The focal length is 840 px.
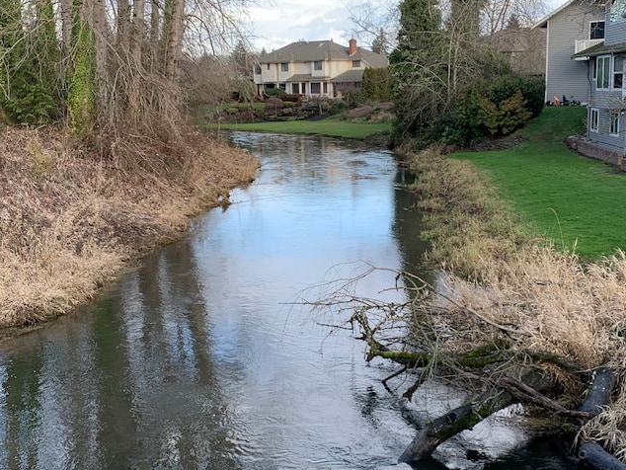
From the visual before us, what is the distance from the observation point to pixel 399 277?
50.4 ft

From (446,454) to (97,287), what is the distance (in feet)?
29.6

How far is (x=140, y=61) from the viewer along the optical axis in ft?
77.7

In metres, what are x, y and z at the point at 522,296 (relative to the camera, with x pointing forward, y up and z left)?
(10.78, -0.80, -2.72)

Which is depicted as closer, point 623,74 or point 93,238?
point 93,238

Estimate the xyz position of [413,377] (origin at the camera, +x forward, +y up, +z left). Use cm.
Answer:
(1051, -181, -127)

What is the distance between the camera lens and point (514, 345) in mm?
9221

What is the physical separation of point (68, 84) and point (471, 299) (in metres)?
15.3

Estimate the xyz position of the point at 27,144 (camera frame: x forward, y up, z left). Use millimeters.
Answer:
(20107, 2110, 6729)

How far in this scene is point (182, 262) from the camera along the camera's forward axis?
59.3 feet

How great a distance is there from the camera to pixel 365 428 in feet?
30.0

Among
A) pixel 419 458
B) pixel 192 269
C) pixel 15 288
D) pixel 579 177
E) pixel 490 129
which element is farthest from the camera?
pixel 490 129

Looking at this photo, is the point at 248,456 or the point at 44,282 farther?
the point at 44,282

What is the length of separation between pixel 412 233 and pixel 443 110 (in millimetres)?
21463

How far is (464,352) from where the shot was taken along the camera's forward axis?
32.5ft

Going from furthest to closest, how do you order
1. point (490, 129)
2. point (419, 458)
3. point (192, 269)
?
point (490, 129) > point (192, 269) > point (419, 458)

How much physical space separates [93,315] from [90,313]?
5.2 inches

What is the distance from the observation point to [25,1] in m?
21.0

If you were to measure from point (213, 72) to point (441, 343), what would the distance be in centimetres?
1977

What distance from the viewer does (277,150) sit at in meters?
45.0

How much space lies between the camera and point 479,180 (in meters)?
26.8

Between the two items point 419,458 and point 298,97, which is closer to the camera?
point 419,458

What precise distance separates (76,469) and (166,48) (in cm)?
2005
